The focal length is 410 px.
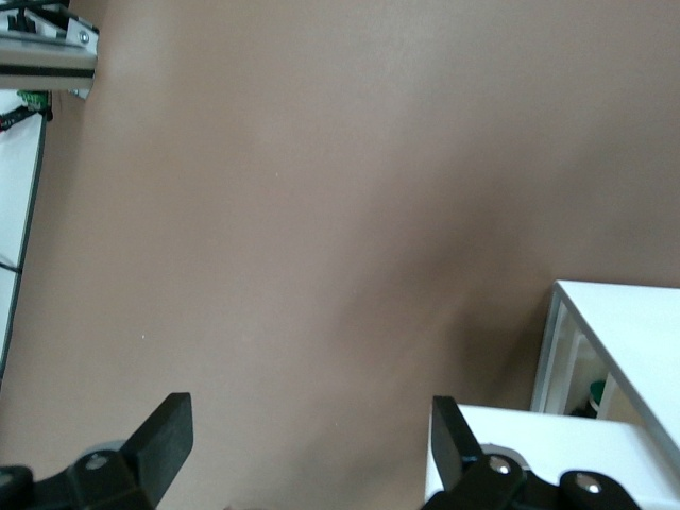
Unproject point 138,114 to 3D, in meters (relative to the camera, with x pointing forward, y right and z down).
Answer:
(0.470, -0.235, -0.164)

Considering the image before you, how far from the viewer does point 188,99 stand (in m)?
0.453

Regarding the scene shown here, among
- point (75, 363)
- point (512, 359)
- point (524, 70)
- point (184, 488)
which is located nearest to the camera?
point (524, 70)

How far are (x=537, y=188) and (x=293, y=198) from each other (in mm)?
263

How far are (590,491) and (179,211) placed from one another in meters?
0.503

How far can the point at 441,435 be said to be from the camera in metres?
0.132

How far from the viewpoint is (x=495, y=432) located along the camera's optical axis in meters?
0.265

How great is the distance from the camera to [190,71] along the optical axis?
0.441m

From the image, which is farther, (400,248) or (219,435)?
(219,435)

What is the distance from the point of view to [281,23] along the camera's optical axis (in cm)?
40.7

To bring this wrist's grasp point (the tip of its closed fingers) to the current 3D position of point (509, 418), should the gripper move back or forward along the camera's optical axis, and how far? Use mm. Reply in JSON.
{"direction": "forward", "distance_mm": 112}

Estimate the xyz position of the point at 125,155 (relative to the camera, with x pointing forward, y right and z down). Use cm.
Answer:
(49.3, -26.2, -12.2)

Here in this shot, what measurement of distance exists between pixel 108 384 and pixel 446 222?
0.580 m

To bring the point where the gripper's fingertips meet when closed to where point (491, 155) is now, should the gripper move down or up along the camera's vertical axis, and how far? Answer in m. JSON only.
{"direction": "up", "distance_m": 0.163}

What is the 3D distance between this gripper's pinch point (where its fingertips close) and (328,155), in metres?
0.333

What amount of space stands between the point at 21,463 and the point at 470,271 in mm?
902

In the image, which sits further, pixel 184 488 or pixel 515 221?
pixel 184 488

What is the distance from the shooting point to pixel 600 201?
0.417m

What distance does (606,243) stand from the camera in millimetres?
433

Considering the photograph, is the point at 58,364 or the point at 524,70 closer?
the point at 524,70

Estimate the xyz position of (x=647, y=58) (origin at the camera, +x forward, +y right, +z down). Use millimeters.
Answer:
(365, 273, -177)

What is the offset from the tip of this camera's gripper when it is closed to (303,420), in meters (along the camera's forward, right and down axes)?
(0.441, -0.047, 0.182)

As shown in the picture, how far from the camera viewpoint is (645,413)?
26.3 cm

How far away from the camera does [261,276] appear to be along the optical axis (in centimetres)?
52.4

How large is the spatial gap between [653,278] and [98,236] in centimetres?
67.2

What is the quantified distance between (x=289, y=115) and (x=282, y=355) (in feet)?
1.035

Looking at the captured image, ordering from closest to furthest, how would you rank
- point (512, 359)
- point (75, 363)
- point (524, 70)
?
point (524, 70) → point (512, 359) → point (75, 363)
